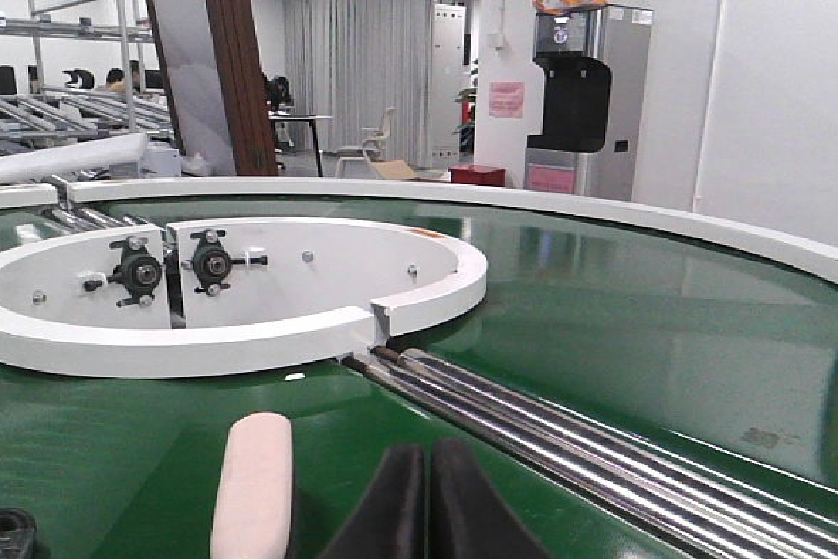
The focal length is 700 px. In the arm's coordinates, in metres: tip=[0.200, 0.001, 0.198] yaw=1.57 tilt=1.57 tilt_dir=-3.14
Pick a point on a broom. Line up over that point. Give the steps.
Broom: pixel (250, 511)
Spot straight below the gripper: below the picture
Offset right in the picture ≈ -0.077 m
Offset up in the picture ≈ 0.181 m
Picture right, in the arm's axes = (cos(yaw), sin(yaw)) = (cos(1.57), sin(1.57)) = (0.001, 1.000)
Picture up, in the arm's axes = (-sin(yaw), cos(yaw)) = (-1.000, 0.001)
Move = offset right · picture right + offset up · picture up = -0.077 · (0.001, 1.000) + 0.181 · (-1.000, 0.001) = (-0.181, -0.077) m
Goal = tip + move = (0.200, 0.001) + (-0.181, -0.077) = (0.019, -0.076) m
Distance to move = √((-0.181)² + (-0.077)²) = 0.197 m
Lined up before the move (within 0.02 m)? 0.197 ≥ 0.02, so no
